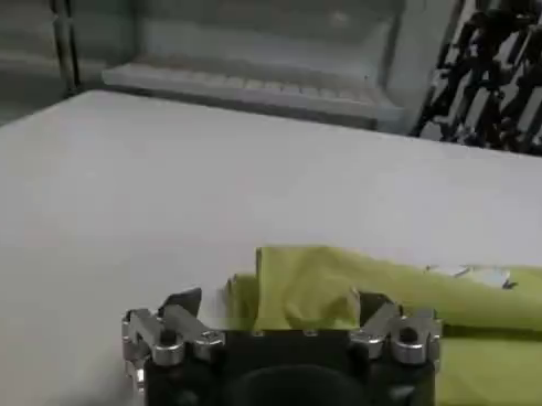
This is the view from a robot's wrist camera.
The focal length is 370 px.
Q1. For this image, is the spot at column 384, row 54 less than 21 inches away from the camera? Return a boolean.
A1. false

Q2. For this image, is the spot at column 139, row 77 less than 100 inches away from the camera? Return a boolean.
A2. true

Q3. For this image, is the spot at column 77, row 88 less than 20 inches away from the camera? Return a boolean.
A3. false

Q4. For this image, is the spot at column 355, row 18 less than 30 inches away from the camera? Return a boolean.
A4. false

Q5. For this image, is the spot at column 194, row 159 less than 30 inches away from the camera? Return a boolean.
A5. true

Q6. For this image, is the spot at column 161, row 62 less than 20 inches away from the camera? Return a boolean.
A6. false

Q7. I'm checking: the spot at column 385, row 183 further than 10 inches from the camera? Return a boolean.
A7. true

